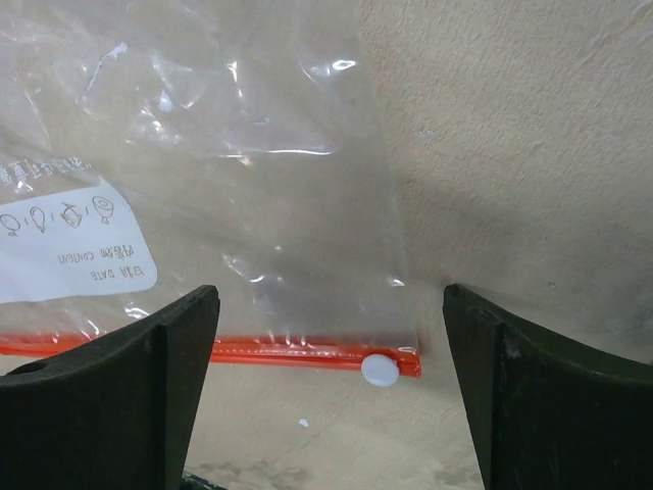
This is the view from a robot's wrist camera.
I'm trying to tell which is farther from the camera, the spot at pixel x=112, y=312 or the spot at pixel x=195, y=64. the spot at pixel x=112, y=312
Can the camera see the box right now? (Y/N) N
Checking: how far is the spot at pixel x=239, y=403 from my camera right now? roughly 213 millimetres
Find the white slider and give the pixel. x=380, y=369
